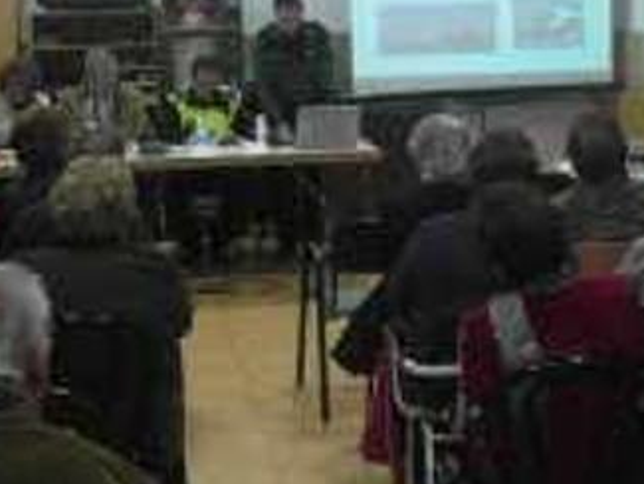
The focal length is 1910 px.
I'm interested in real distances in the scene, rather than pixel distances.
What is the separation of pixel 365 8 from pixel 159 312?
6972mm

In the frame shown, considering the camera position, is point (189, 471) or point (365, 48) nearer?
point (189, 471)

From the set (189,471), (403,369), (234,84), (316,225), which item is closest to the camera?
(403,369)

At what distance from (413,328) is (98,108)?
4990 millimetres

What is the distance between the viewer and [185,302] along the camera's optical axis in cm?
484

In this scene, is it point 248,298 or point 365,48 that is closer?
point 248,298

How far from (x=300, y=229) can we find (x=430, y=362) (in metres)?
4.71

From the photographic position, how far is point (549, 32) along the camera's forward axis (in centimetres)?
1157

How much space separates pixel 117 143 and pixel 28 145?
42.6 inches

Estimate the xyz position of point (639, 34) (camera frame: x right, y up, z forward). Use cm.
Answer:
(195, 128, 1172)

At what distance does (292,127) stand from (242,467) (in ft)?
14.1

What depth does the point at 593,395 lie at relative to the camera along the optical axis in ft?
12.7

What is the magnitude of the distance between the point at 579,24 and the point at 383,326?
6.75 meters

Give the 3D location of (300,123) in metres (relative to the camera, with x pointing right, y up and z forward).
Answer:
(-0.11, 0.58, 9.37)

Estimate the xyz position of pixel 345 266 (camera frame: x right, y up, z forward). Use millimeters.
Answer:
(77, -80, 6163)

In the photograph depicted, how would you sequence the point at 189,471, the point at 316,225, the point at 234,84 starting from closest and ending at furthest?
1. the point at 189,471
2. the point at 316,225
3. the point at 234,84

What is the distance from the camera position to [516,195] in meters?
4.18

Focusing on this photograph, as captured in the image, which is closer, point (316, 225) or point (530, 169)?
point (530, 169)

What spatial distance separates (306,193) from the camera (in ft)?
29.6

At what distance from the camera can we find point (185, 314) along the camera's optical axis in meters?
4.81

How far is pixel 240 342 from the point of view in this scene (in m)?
7.93

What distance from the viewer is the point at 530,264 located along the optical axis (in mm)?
4098

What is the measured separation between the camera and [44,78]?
11311mm
